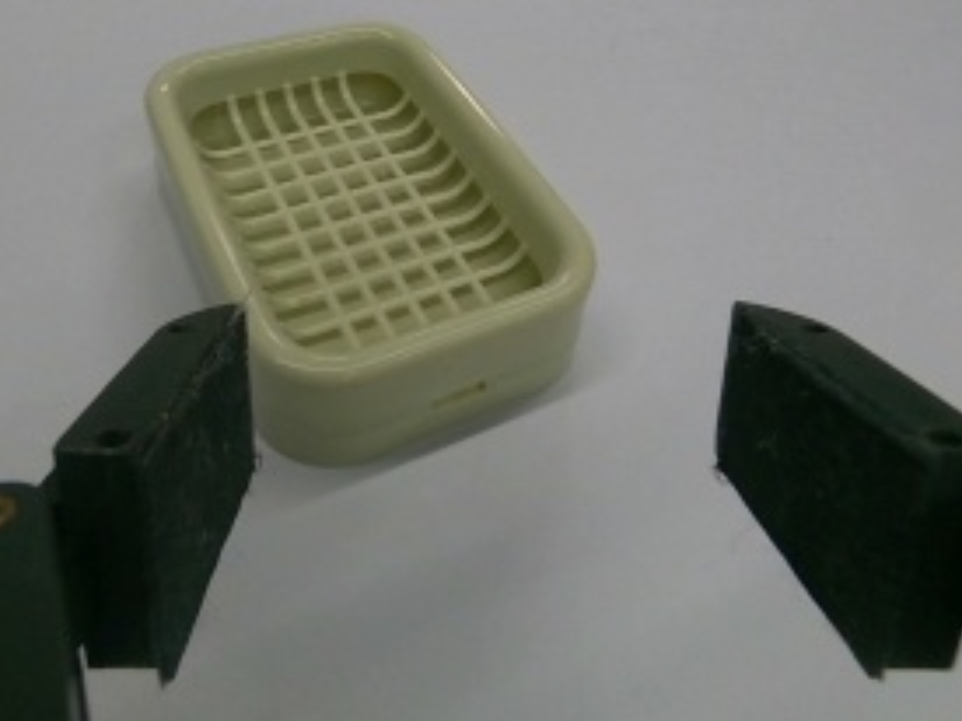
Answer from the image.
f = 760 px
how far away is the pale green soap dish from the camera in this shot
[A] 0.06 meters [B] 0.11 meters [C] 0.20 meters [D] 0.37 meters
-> C
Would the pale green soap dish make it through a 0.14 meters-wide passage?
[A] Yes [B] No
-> A
